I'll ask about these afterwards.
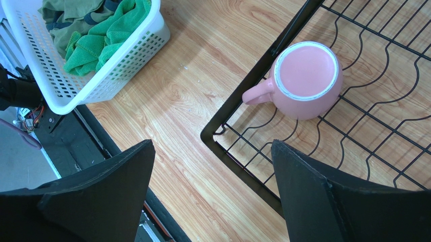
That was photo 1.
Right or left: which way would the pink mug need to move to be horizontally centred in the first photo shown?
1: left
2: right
1

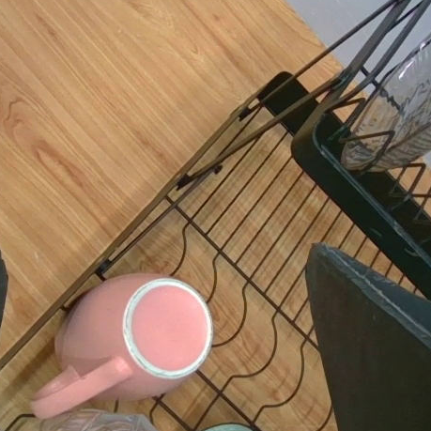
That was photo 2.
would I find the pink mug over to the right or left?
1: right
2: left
2

